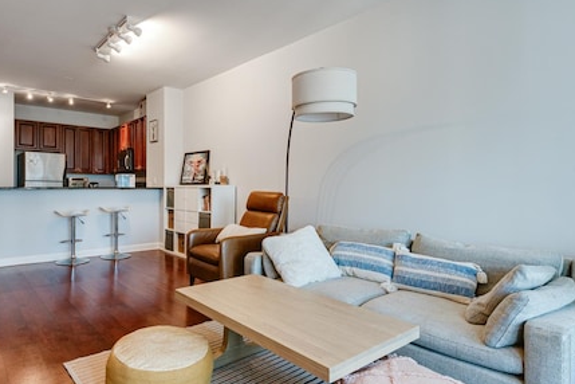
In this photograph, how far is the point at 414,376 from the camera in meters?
1.51

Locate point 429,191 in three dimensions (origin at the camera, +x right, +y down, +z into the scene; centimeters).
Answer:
(107, -1, 298)

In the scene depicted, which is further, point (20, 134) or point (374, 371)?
point (20, 134)

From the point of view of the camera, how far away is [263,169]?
14.3 ft

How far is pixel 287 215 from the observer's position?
4.03 meters

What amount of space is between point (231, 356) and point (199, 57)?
3368 mm

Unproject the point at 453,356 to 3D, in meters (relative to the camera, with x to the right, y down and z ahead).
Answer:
(0.79, 0.80, 1.92)

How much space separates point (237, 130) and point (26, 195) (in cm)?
299

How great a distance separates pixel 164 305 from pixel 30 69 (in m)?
3.69

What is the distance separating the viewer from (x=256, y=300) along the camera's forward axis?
206 cm

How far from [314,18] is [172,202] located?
337 cm

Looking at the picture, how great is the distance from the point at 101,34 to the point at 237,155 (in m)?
2.09

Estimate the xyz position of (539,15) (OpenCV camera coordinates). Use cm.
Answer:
(156, -111, 250)

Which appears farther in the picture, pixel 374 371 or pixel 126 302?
pixel 126 302

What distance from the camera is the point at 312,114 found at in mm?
2560

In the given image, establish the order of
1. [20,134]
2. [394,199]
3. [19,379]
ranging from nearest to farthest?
[19,379]
[394,199]
[20,134]

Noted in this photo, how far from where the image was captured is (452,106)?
2858mm

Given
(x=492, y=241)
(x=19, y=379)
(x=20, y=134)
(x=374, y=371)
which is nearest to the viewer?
(x=374, y=371)

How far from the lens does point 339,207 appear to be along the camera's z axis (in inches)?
141

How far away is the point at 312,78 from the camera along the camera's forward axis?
2244 millimetres

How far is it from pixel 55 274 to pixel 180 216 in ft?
5.75

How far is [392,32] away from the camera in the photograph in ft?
10.4

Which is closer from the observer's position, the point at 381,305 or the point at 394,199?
the point at 381,305
